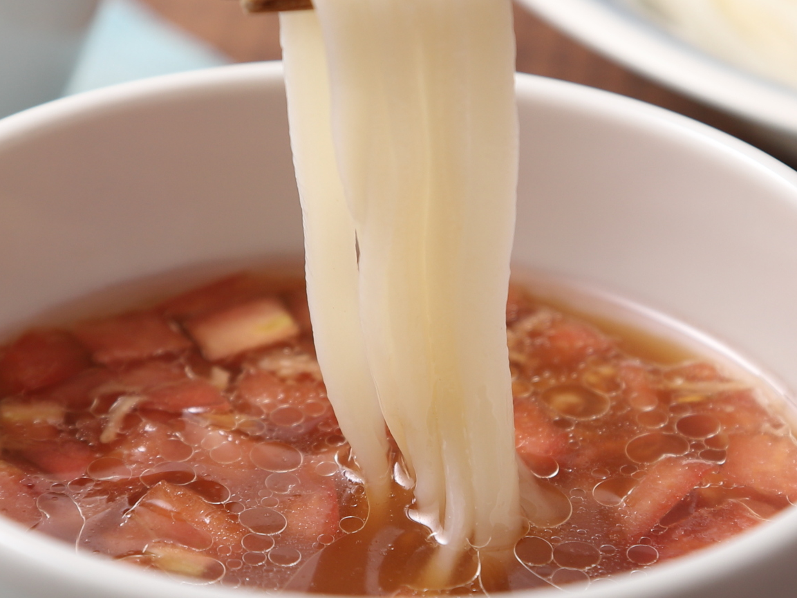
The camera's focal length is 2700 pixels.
(1) From the camera, how far is the pile of udon noodles at <412, 225>?
Solution: 315 mm.
(2) Along the viewing direction, how far away is the chopped tomato piece at <166, 523>?
Solution: 302 mm.
(3) Guess how far the surface at <416, 418> is from the lens.
Solution: 316 mm.
(4) Say the depth of the surface at <43, 320>.
Solution: 329 mm.
